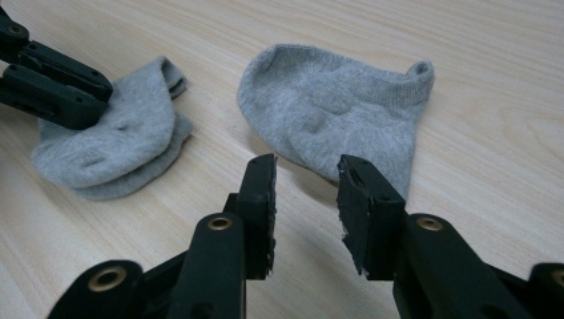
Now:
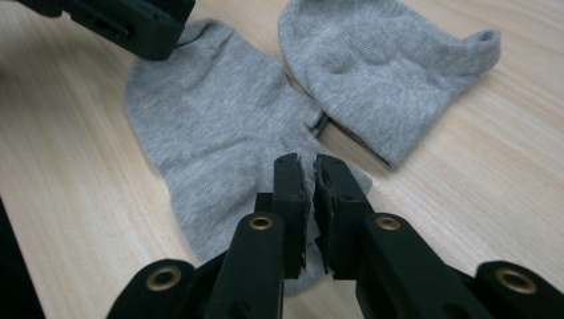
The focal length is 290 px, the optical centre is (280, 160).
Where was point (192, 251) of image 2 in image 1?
[37, 243]
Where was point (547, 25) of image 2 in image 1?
[335, 30]
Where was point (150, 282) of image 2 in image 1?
on the gripper
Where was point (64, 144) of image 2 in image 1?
out of view
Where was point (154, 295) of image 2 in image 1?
on the gripper
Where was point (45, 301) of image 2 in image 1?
out of view
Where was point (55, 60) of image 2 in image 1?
out of view
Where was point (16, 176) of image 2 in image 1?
out of view
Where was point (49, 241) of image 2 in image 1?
out of view
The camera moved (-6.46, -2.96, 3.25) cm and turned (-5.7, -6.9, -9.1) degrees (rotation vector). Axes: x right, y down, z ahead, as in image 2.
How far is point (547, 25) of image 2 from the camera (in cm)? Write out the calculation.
Same point in image 1: (335, 30)
Lens distortion: small
With the camera's turn undone = (335, 30) rotated by (5.7, 6.9, 9.1) degrees = (400, 3)
Shift in x = 400 − 547 = -147 px
Pixels from centre = 400 − 280 = 120 px
Depth = (focal length × move right − pixels from centre × move ahead) / shift = (290 × (-6.46) − 120 × 3.25) / (-147) = (-1873.4 − 390) / (-147) = -2263.4 / (-147) = 15.4 cm
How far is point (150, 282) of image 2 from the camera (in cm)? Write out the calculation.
Same point in image 1: it moves with the camera, so can't triangulate
Depth by eye ≈ 5.5 cm
